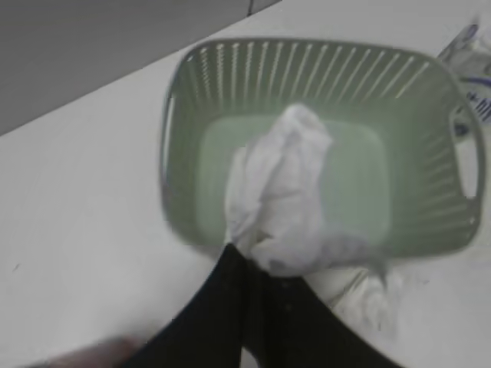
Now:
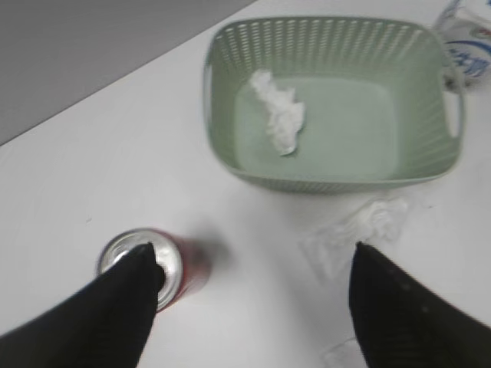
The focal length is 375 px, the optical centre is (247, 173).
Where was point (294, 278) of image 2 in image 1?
out of view
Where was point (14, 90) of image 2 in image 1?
out of view
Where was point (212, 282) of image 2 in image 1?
out of view
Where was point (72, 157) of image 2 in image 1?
out of view
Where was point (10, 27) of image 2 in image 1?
out of view
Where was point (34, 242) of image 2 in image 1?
out of view
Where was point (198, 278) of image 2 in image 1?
out of view
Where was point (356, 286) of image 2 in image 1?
on the gripper
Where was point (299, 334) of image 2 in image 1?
out of view
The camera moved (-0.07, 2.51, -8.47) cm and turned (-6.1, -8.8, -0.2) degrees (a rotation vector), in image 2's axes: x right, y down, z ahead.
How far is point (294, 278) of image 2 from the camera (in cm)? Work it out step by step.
Same point in image 1: out of view, so can't triangulate
Estimated depth: about 37.1 cm
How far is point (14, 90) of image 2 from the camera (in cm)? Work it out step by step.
Same point in image 1: out of view, so can't triangulate
Estimated depth: about 34.9 cm
